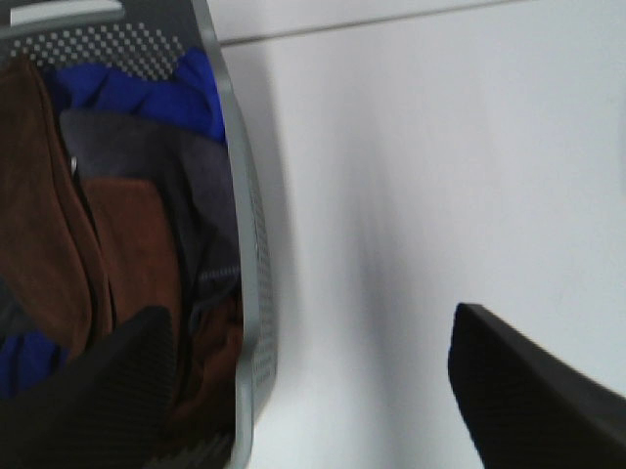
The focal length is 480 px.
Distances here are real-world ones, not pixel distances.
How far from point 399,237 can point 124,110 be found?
27.5 cm

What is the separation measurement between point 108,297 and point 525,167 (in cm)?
39.4

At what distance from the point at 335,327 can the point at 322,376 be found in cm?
4.6

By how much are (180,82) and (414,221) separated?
0.257 meters

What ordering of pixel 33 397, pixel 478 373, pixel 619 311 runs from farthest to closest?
pixel 619 311 > pixel 478 373 > pixel 33 397

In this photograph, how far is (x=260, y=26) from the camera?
1.731ft

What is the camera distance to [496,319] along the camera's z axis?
0.355 feet

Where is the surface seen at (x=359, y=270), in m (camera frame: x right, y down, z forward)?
(0.047, 0.055, 0.466)

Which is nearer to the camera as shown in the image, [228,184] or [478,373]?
[478,373]

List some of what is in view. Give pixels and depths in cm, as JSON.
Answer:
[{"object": "grey basket", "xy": [244, 245], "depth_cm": 30.7}]

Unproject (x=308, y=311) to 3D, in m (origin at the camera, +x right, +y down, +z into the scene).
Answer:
(-0.003, 0.094, 0.461)

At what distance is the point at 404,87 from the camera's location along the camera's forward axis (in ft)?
1.647

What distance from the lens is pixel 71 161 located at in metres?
0.387

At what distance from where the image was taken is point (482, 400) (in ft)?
0.335

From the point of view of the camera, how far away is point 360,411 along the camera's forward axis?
0.440 metres

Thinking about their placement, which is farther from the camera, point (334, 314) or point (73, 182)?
point (334, 314)

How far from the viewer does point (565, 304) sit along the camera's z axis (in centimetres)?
44.5

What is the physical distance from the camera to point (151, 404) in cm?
10.4
